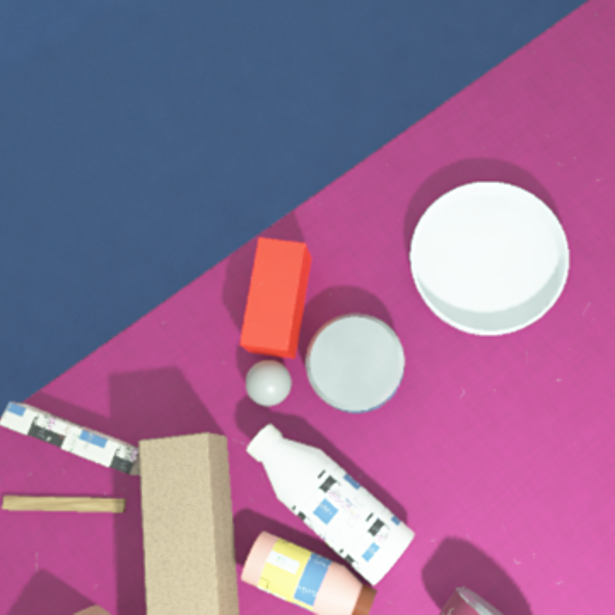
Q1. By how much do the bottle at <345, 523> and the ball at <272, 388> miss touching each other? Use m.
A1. 0.017 m

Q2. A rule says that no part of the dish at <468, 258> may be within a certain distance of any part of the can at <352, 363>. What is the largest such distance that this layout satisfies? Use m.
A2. 0.040 m

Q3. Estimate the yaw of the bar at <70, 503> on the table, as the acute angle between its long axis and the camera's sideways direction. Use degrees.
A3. 2°

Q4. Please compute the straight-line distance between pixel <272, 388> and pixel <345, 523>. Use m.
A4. 0.129 m

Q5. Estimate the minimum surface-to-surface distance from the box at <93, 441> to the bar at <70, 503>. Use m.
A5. 0.024 m

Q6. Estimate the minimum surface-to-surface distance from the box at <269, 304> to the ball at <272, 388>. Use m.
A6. 0.007 m

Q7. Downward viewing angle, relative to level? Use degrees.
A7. 76°

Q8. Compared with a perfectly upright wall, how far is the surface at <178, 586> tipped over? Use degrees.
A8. 90°

